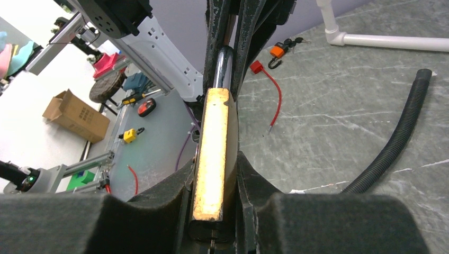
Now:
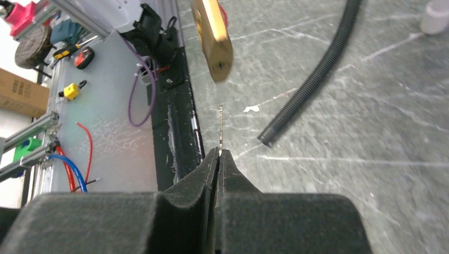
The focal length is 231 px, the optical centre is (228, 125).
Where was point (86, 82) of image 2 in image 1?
[143, 129]
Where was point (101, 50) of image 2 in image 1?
[162, 102]
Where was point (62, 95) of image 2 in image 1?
[121, 137]
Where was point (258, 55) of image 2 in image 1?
[309, 138]
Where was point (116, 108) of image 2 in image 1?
[165, 160]
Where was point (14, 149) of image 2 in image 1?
[70, 177]
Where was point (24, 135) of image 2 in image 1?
[82, 167]
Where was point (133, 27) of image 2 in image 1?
[196, 100]
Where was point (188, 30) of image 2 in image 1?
[243, 100]
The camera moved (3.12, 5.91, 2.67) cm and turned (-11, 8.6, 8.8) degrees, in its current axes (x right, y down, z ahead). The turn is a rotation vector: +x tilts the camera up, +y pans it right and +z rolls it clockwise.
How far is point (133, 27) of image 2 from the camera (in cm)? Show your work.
In image 1: (196, 100)
Lens distortion: small
With the camera's turn undone = (196, 100) rotated by (11, -8.6, -8.8) degrees = (150, 60)
Disparity in y = 60 − 27 = 33 px
Pixels from centre = 60 − 125 = -65 px
Depth = (focal length × move down − pixels from centre × move ahead) ÷ disparity = (231 × 5.91 − (-65) × 2.67) ÷ 33 = (1365.21 − (-173.55)) ÷ 33 = 1538.76 ÷ 33 = 46.6 cm
